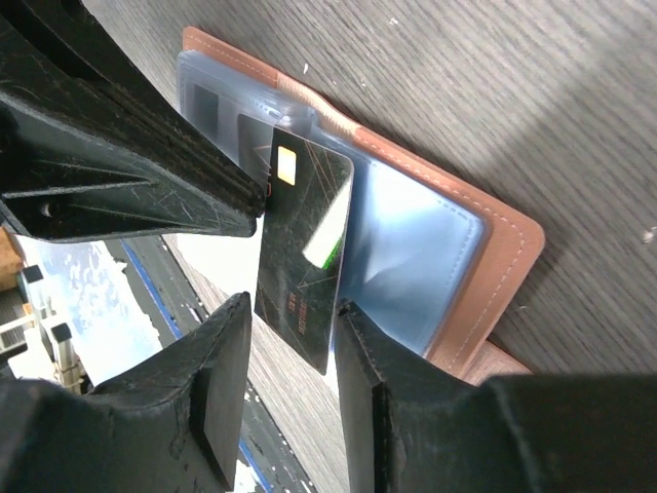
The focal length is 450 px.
- i need the depth for the point at (359,51)
Measure in centimetres.
- 12.7 centimetres
- Guess how far the point at (450,76) is from the lens. Measure in centimetres.
- 11.1 centimetres
- Estimate the distance between the camera and the point at (98,313). Measure in centimetres.
- 49.0 centimetres
- Estimate the real-world distance between the point at (450,76) and the point at (98,313). Measure in centimetres.
- 49.4 centimetres
- Check whether the distance from the camera to the point at (118,62) exceeds 30 centimetres.
- no
- Is the separation between the point at (556,271) and the camera under 25 centimetres?
- yes
- Report the depth value at the point at (30,169). Measure in centimetres.
- 13.6 centimetres
